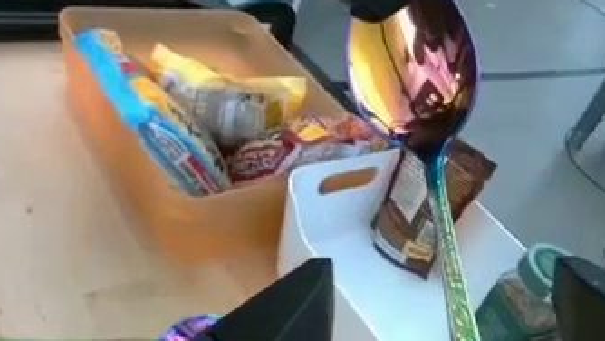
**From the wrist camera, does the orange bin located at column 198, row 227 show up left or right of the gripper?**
left

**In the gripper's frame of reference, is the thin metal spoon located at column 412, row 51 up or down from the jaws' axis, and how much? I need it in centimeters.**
up: 3.3 centimeters

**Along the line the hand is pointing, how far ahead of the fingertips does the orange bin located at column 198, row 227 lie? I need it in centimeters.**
about 26.0 centimeters

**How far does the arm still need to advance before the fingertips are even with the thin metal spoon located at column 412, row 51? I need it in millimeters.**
about 62 millimeters

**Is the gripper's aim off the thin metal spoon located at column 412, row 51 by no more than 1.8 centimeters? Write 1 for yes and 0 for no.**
0

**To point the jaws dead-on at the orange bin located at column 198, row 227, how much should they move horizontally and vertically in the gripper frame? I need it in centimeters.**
left: 13.6 centimeters / down: 11.2 centimeters

